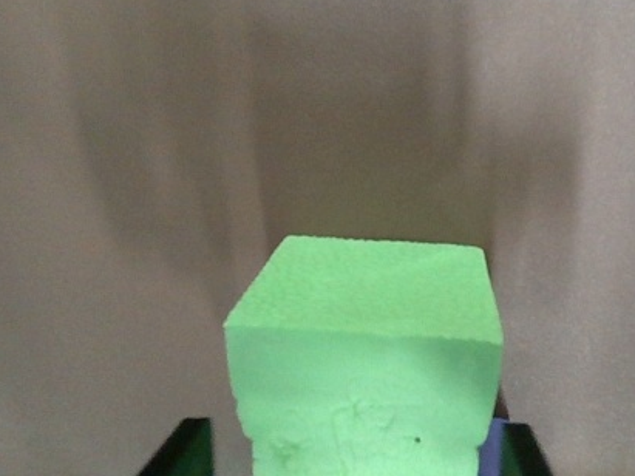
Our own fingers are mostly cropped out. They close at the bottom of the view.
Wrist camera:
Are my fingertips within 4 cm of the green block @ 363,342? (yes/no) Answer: no
